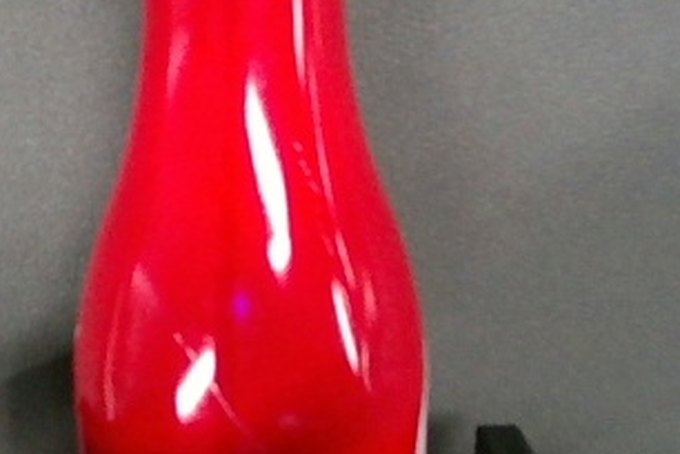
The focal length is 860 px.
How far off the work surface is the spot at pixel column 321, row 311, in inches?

Its height is 1.4 inches.

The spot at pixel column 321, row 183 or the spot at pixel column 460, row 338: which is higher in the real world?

The spot at pixel column 321, row 183 is higher.

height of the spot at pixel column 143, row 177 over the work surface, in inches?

Its height is 1.0 inches.

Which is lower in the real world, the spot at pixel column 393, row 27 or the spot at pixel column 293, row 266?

It's the spot at pixel column 393, row 27.

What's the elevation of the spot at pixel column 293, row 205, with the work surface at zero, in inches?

Its height is 1.3 inches.

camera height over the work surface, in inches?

The camera is at 5.7 inches.

